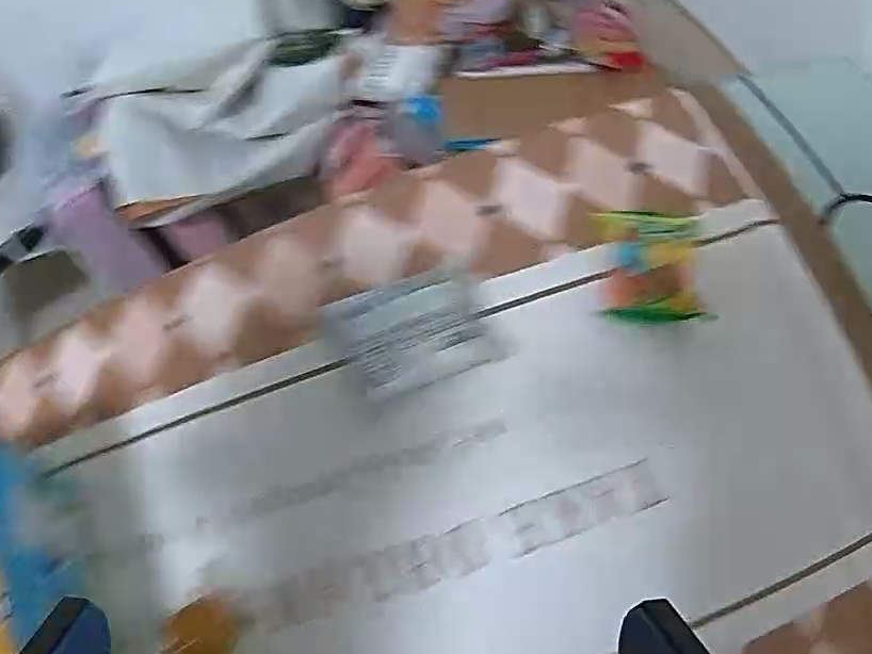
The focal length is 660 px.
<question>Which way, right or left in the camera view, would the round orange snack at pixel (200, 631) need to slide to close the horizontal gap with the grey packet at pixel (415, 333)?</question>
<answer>right</answer>
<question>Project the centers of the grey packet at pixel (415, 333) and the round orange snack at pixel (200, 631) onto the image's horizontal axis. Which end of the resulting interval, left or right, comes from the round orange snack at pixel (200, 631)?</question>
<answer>left</answer>
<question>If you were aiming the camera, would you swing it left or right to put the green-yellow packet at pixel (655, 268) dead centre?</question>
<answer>right</answer>
